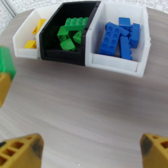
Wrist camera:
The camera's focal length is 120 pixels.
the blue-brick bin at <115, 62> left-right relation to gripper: right
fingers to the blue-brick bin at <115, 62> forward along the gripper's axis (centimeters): 15.5
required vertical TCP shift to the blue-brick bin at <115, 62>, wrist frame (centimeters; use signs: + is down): -2.3
